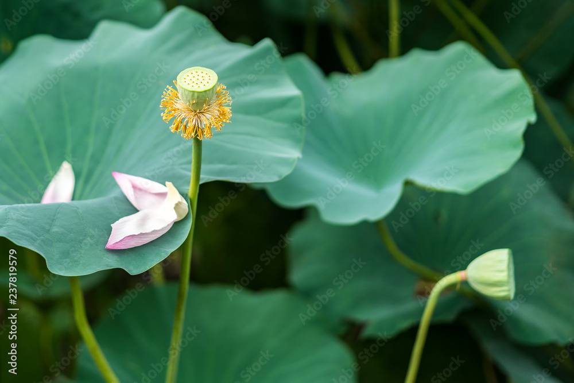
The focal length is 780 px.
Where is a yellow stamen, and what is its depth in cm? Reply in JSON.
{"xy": [195, 117], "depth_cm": 72.3}
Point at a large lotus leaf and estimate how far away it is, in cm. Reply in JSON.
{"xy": [403, 130], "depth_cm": 105.0}
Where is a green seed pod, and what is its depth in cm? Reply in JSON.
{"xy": [493, 274], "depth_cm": 78.6}
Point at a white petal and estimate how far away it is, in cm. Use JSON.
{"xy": [148, 222], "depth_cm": 75.9}
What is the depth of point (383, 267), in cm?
114.9
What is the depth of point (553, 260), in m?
1.076
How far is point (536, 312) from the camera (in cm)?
105.6
